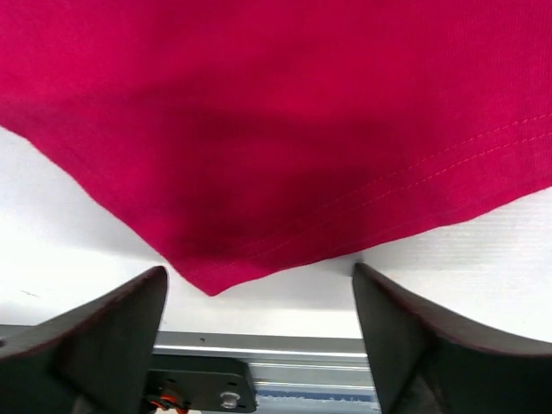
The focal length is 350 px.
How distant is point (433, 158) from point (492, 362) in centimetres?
6.9

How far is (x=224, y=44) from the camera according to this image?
0.304 feet

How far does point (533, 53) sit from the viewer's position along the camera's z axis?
0.086m

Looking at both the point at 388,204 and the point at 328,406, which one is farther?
the point at 328,406

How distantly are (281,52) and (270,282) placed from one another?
0.103 m

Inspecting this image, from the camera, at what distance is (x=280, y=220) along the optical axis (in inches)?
5.29

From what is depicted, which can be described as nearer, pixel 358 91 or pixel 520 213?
pixel 358 91

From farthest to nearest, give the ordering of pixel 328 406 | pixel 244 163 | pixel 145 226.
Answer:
pixel 328 406, pixel 145 226, pixel 244 163

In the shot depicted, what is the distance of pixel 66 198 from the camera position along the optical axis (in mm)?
136

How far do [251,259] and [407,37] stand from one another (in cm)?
10.1

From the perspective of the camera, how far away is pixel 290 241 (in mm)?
140

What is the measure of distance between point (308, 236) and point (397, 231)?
0.034m

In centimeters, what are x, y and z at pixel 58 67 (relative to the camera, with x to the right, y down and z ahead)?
(-6.4, -4.1, 10.2)

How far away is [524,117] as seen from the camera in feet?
0.319

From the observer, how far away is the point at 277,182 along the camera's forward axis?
0.123m

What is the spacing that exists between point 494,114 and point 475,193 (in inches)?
1.15

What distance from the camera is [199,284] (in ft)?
0.533

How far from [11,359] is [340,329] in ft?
0.506

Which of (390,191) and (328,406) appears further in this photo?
(328,406)

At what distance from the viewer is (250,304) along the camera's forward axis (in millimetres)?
176

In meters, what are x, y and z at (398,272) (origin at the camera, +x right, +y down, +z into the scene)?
(0.053, 0.028, 0.149)

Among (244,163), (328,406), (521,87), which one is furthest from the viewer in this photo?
(328,406)

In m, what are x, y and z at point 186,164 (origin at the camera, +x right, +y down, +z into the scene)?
(-0.031, -0.015, 0.121)
